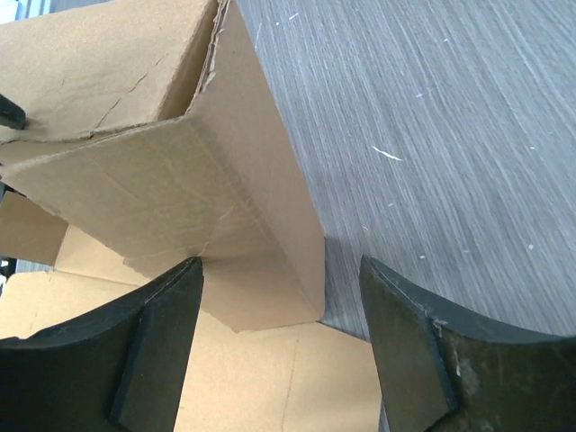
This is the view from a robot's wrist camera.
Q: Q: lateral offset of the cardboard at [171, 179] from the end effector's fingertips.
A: 3.0 cm to the left, more or less.
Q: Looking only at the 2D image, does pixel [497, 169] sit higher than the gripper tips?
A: Yes.
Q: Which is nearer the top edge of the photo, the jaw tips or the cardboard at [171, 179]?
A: The cardboard at [171, 179] is nearer the top of the photo than the jaw tips.
